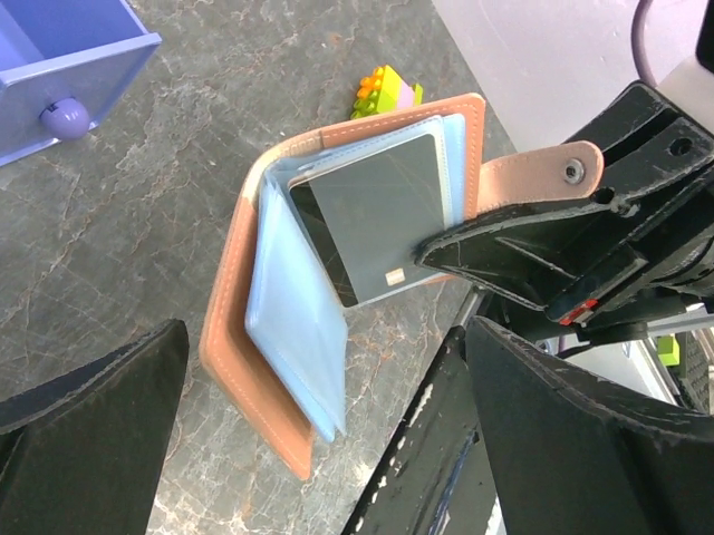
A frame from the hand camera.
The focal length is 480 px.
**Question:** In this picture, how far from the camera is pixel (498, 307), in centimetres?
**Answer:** 47.9 cm

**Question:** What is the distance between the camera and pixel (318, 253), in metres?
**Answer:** 0.191 m

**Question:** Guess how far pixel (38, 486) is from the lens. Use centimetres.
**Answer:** 7.0 cm

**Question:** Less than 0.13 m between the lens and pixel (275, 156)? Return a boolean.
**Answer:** false

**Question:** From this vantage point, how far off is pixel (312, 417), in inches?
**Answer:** 6.3 in

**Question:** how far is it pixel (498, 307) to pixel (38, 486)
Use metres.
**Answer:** 0.449 m

